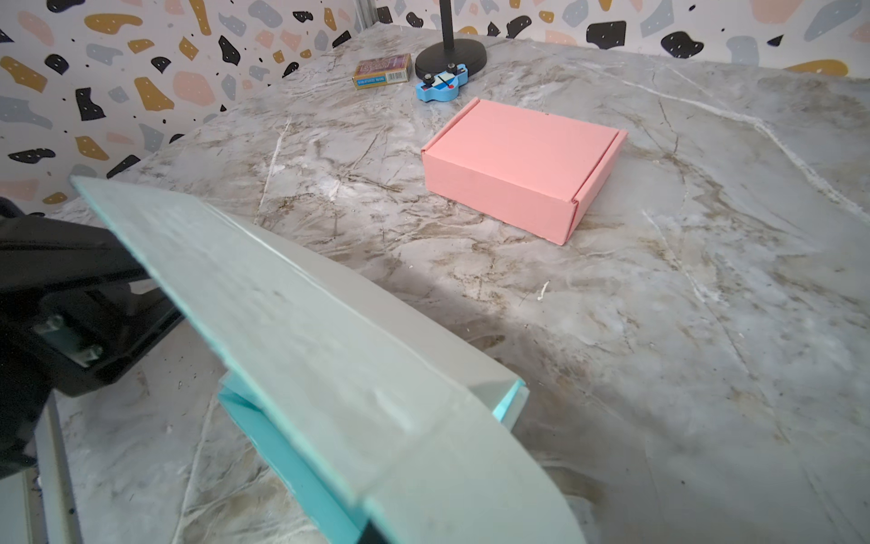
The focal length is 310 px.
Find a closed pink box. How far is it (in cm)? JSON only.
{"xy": [513, 164], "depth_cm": 26.0}
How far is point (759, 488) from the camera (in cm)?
15.1
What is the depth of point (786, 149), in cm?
27.6
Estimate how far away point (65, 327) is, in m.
0.128
